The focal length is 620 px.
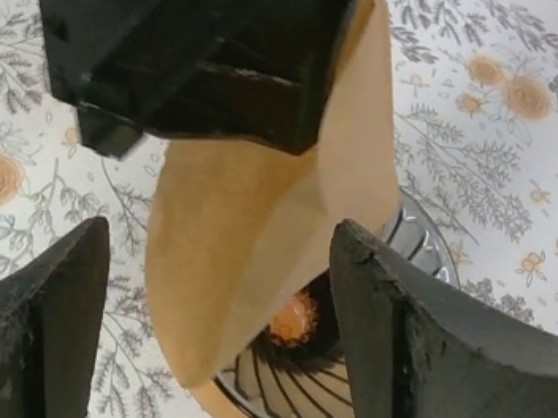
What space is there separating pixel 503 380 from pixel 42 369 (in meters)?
0.065

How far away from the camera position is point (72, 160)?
44.0cm

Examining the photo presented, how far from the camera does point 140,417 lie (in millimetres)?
399

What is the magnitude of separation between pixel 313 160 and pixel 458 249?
1.095ft

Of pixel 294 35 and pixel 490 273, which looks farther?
pixel 490 273

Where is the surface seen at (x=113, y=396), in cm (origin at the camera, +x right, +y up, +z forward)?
(-10.6, -12.0, 39.9)

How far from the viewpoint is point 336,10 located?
0.474 ft

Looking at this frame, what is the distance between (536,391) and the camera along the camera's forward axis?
5.7 centimetres

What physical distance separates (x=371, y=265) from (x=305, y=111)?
64mm

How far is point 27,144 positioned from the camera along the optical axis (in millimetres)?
437

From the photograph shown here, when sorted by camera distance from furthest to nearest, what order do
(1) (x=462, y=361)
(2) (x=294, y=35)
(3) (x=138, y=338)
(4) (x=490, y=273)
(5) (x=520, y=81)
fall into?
(5) (x=520, y=81)
(4) (x=490, y=273)
(3) (x=138, y=338)
(2) (x=294, y=35)
(1) (x=462, y=361)

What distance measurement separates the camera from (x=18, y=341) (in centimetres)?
8.2

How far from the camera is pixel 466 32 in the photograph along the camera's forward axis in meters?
0.547

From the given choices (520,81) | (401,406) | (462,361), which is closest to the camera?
(462,361)

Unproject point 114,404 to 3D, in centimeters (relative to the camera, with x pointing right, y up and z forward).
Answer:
(-10.5, -12.5, 39.8)

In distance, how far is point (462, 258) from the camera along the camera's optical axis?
18.88 inches

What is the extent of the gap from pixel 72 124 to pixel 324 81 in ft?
1.085

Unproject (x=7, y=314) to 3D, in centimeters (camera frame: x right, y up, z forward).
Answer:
(-3.9, -1.5, 8.8)

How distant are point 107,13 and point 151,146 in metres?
0.351

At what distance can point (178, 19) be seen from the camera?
0.107 metres

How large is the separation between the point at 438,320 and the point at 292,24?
85 mm

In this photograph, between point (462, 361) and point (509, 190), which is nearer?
point (462, 361)

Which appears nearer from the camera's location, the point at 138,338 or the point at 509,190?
the point at 138,338
